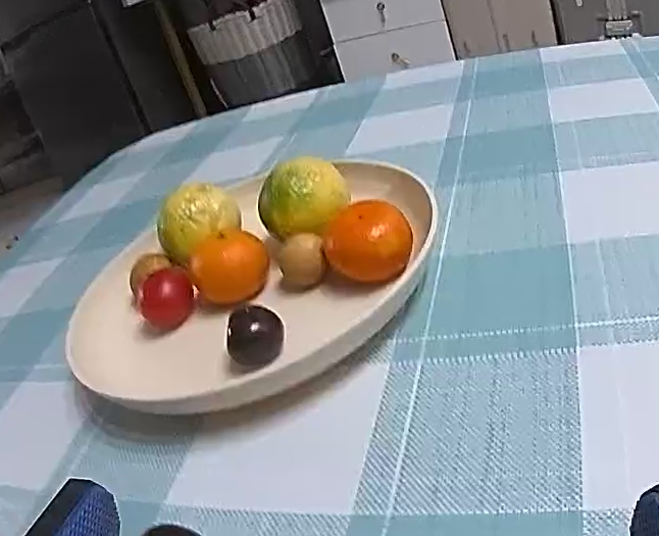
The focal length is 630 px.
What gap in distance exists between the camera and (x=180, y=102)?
87.36 inches

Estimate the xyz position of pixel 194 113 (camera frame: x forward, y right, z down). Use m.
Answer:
(2.260, -0.506, -0.577)

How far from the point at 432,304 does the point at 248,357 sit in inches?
3.32

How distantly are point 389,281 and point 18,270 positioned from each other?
13.74 inches

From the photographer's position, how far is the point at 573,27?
1.606 m

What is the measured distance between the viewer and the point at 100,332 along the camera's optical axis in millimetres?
321

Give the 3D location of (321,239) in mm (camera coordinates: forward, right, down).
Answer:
(310, -4, -14)

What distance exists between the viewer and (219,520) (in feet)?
0.686

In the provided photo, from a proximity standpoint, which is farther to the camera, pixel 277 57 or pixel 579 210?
pixel 277 57

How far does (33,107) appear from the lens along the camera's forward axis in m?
2.226

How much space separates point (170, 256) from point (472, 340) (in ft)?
0.596

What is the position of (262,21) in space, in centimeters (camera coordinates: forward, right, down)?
(183.6, -21.4, -76.3)

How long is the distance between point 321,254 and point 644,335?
154 millimetres

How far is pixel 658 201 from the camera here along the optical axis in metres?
0.288

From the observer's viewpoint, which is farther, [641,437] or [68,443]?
[68,443]

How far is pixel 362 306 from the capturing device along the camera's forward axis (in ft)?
0.934

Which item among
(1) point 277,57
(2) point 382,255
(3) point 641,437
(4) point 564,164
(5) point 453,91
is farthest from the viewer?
(1) point 277,57

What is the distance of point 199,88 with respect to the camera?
84.66 inches

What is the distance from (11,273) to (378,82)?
1.288 ft

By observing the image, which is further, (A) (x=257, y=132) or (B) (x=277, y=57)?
(B) (x=277, y=57)

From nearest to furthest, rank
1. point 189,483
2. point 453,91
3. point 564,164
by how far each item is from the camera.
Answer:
point 189,483 < point 564,164 < point 453,91

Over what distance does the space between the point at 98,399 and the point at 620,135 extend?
34.3 centimetres

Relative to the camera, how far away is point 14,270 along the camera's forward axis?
491 millimetres
